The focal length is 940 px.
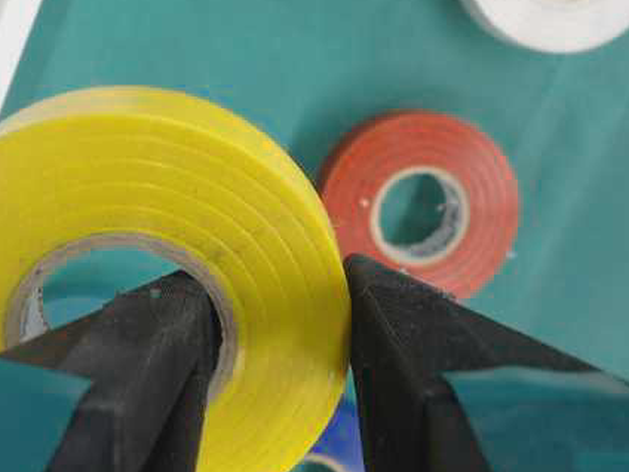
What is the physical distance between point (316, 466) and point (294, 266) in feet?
0.825

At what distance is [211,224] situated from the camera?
0.141 metres

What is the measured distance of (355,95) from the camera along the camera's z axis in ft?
1.147

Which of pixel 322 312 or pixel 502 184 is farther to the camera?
pixel 502 184

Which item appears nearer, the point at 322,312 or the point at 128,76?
the point at 322,312

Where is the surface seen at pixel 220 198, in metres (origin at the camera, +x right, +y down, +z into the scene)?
(-0.014, -0.006, 0.140)

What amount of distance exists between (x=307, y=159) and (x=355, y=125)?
0.071 feet

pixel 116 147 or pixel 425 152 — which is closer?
pixel 116 147

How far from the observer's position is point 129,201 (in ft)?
0.455

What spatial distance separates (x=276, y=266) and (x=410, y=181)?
219mm

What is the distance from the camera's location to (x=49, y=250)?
142mm

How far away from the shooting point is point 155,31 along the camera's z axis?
332mm

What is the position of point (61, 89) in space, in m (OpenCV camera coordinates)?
(-0.090, -0.052, 0.332)

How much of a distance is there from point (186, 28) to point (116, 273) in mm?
93

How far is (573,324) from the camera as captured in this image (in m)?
0.389

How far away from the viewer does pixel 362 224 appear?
341 millimetres

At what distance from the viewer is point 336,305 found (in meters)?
0.149

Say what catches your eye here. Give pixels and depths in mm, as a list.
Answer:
- tape (117, 192): 138 mm
